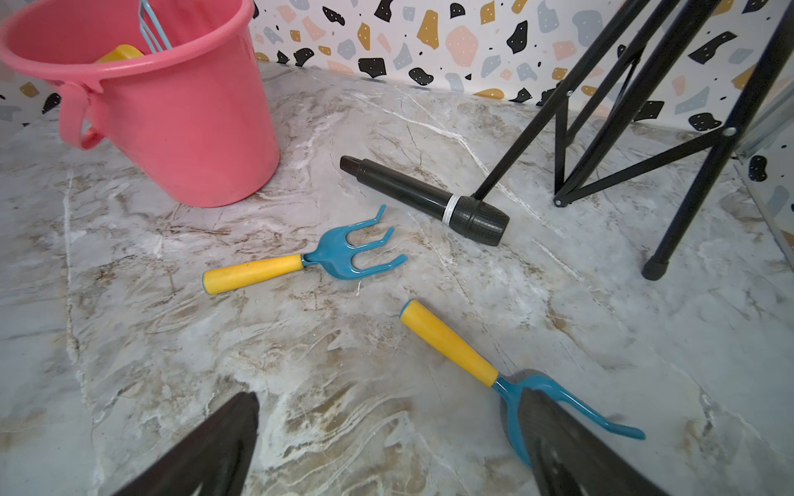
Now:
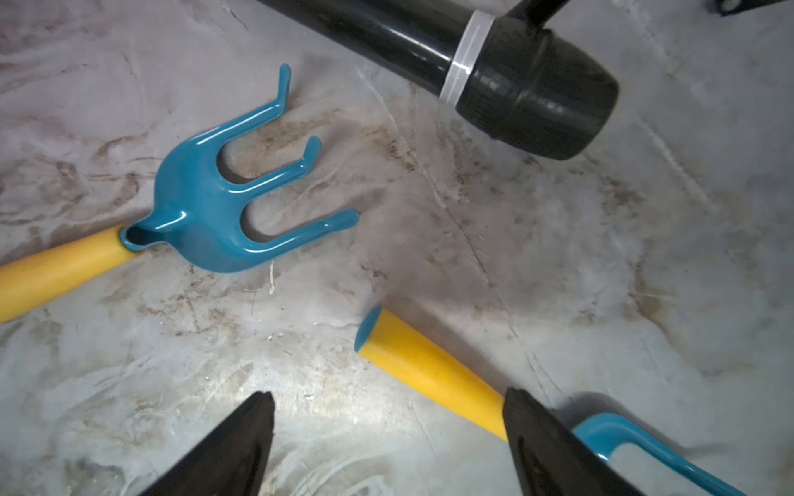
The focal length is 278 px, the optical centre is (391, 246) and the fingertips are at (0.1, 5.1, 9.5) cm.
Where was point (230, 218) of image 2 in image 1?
[346, 259]
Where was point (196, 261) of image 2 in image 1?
[328, 271]
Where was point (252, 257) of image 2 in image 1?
[353, 275]
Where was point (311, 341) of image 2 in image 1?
[374, 321]
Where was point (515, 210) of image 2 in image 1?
[480, 270]
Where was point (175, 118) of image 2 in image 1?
[329, 222]
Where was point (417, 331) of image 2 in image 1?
[432, 313]
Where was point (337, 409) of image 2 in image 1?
[383, 362]
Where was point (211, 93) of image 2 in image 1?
[346, 214]
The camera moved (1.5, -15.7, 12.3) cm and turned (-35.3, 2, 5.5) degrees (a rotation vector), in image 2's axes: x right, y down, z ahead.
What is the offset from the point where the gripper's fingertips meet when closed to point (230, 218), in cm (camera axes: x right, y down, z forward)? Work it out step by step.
Same point in image 1: (346, 259)
Lens distortion: small
With the camera's turn undone = (346, 259) rotated by (35.3, -2, -5.5) degrees = (319, 74)
Parallax in y = 74 - 218 = -144 px
Pixels from centre = 74 - 246 = -172 px
Depth = (focal length × move down - pixels from centre × move ahead) / parallax = (278 × (-15.7) - (-172) × 12.3) / (-144) = (-4364.6 - (-2115.6)) / (-144) = -2249 / (-144) = 15.6 cm
Right of the camera = (x - centre x) × depth / focal length = (230 - 391) × 15.6 / 278 = -9.0 cm
Down from the camera = (y - centre y) × depth / focal length = (218 - 246) × 15.6 / 278 = -1.6 cm
Offset = (right, down, depth) - fingertips = (-9.0, -1.6, 15.6) - (0.1, 5.1, 9.5) = (-9.1, -6.7, 6.1) cm
If I closed now, would that point be between the fingertips? no
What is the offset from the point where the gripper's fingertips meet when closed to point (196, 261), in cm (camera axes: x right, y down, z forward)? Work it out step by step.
Same point in image 1: (328, 271)
Lens distortion: small
With the camera's turn undone = (328, 271) rotated by (35.3, -2, -5.5) degrees = (301, 92)
Parallax in y = 92 - 261 = -169 px
Pixels from centre = 92 - 246 = -154 px
Depth = (focal length × move down - pixels from centre × move ahead) / parallax = (278 × (-15.7) - (-154) × 12.3) / (-169) = (-4364.6 - (-1894.2)) / (-169) = -2470.4 / (-169) = 14.6 cm
Right of the camera = (x - centre x) × depth / focal length = (196 - 391) × 14.6 / 278 = -10.2 cm
Down from the camera = (y - centre y) × depth / focal length = (261 - 246) × 14.6 / 278 = 0.8 cm
Offset = (right, down, depth) - fingertips = (-10.2, 0.8, 14.6) - (0.1, 5.1, 9.5) = (-10.3, -4.3, 5.1) cm
If I closed now, would that point be between the fingertips? no
